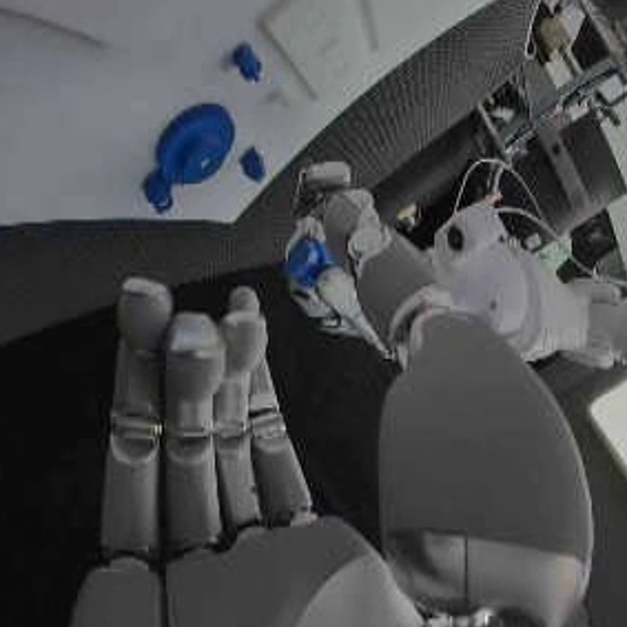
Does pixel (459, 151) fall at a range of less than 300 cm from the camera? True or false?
True.
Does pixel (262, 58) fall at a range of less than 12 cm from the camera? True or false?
False.
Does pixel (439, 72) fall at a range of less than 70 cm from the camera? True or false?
True.
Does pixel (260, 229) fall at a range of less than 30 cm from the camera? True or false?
False.
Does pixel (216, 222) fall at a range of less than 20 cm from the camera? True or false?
False.
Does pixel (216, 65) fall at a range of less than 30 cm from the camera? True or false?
True.
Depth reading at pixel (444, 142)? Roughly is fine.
Roughly 124 cm from the viewpoint.
